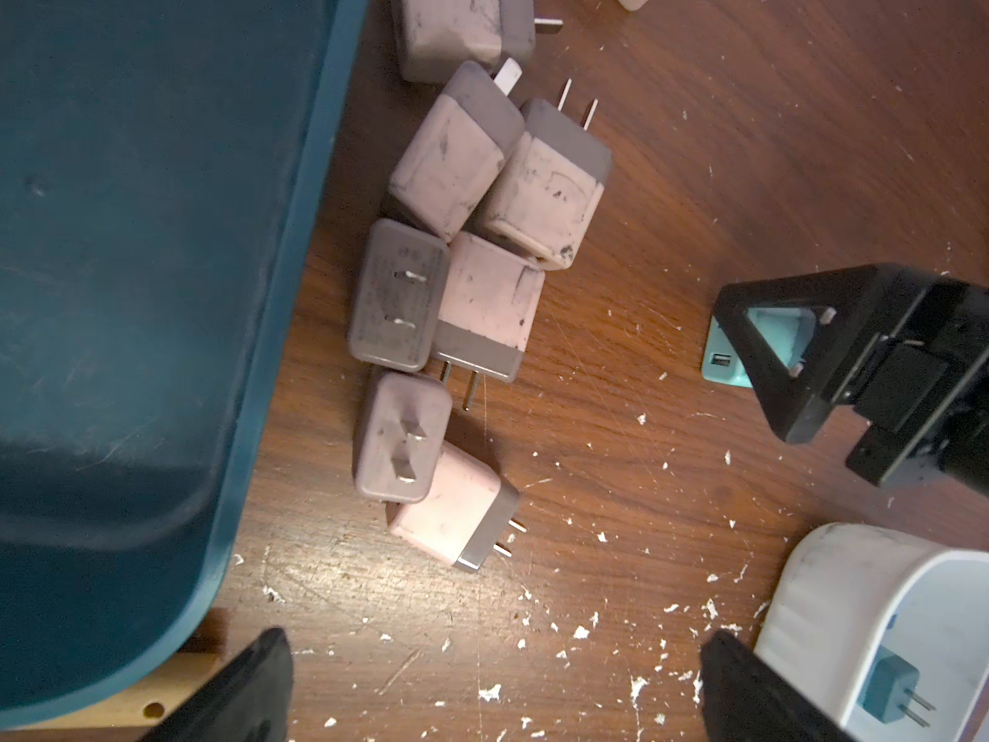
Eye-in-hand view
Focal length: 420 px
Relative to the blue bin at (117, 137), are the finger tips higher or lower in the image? lower
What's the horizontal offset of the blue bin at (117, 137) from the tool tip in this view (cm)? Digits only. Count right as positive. -12.1
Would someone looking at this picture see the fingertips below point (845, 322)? yep
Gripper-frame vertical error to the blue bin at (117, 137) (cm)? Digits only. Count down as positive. -9.5
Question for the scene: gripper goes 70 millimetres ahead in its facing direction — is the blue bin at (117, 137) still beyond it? yep
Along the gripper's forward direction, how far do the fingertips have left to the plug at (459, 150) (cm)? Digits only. 8.6
